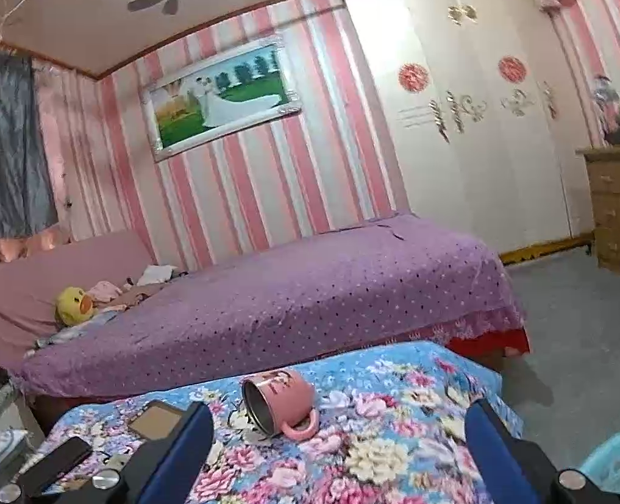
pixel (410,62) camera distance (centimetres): 226
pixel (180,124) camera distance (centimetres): 303
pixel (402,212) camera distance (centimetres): 265
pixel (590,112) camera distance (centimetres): 210
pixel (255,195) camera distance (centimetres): 309
